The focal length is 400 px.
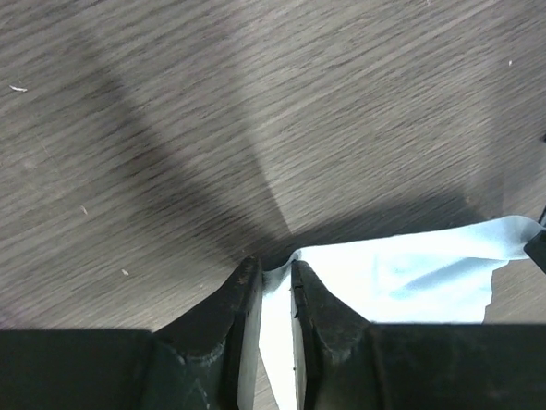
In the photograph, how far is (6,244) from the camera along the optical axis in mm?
112

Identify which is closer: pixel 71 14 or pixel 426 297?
pixel 71 14

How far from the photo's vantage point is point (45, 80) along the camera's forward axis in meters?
0.094

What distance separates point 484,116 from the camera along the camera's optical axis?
15.0 centimetres

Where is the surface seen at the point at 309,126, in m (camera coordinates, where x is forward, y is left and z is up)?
(0.126, -0.011, 0.025)

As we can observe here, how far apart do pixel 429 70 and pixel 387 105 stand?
17 millimetres

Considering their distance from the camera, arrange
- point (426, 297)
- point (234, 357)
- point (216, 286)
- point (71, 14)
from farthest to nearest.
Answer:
1. point (426, 297)
2. point (216, 286)
3. point (71, 14)
4. point (234, 357)

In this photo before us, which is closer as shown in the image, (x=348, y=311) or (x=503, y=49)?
(x=348, y=311)

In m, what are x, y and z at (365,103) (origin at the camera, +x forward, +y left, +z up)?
(0.128, -0.030, 0.033)

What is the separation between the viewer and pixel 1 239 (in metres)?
0.111

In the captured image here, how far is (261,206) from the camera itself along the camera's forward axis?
137mm

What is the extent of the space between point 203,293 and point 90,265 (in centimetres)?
4.2

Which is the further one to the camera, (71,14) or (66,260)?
(66,260)

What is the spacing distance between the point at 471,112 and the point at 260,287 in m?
0.100

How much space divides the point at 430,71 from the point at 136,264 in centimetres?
11.5

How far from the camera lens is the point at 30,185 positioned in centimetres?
10.6

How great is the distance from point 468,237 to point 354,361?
154 millimetres

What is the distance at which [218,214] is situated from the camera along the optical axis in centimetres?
13.2

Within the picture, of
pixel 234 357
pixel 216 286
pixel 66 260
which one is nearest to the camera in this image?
pixel 234 357

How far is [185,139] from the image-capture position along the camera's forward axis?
0.374ft

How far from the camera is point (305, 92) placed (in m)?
0.119

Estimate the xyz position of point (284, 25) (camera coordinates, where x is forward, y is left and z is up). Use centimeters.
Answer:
(10.7, -0.3, 4.8)

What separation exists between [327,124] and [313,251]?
51 mm
